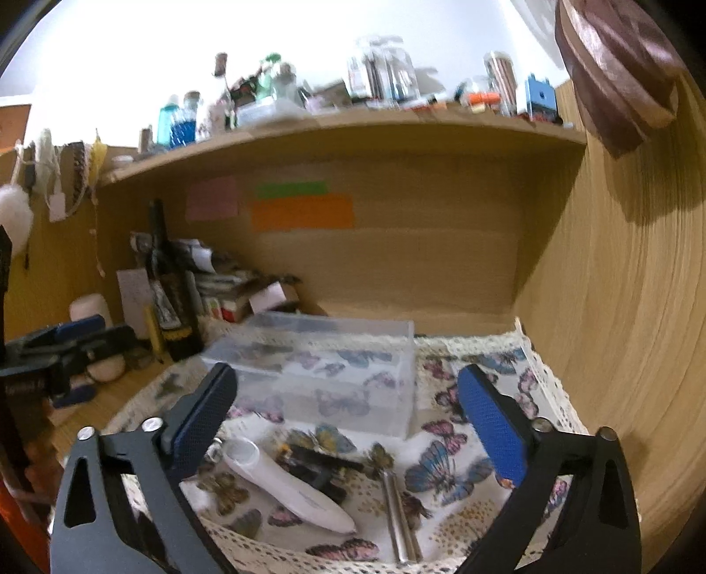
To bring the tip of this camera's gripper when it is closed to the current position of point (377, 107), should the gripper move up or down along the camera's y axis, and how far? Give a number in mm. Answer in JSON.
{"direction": "up", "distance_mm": 232}

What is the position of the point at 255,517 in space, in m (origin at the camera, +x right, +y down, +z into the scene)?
(-0.082, 0.203, 0.174)

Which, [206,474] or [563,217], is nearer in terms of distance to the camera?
[206,474]

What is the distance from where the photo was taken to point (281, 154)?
373mm

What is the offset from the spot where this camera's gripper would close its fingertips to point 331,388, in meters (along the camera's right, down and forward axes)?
(-0.016, 0.062, 0.141)

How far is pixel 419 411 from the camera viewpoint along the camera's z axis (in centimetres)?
30.9

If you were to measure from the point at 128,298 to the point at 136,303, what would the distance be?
0.021 meters

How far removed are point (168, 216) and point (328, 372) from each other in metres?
0.534

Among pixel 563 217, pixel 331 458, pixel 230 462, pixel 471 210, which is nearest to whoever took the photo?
pixel 230 462

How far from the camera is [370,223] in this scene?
485 mm

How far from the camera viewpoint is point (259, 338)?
18.29 inches

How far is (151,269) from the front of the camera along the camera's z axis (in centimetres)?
37.6

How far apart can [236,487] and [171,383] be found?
0.765ft

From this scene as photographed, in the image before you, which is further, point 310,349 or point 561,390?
point 310,349

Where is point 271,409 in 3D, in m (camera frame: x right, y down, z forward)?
(-0.092, 0.144, 0.307)

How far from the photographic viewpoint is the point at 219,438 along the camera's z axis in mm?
265

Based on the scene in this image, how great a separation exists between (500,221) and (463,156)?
0.450 feet

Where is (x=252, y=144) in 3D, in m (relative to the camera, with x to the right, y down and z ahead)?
(-0.115, -0.183, 0.286)

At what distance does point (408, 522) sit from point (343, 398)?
14.7cm

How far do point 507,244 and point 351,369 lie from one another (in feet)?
1.196

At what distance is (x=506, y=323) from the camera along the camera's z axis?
1.600 ft

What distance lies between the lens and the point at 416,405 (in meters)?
0.319

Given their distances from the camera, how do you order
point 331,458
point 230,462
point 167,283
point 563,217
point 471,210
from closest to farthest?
point 230,462
point 331,458
point 563,217
point 167,283
point 471,210

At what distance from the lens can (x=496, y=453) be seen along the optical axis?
2.72 inches

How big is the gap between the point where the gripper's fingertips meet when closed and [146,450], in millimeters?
97

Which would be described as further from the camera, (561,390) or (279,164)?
(279,164)

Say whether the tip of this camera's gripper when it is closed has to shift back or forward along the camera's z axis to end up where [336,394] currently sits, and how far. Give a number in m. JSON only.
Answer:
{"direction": "forward", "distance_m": 0.144}
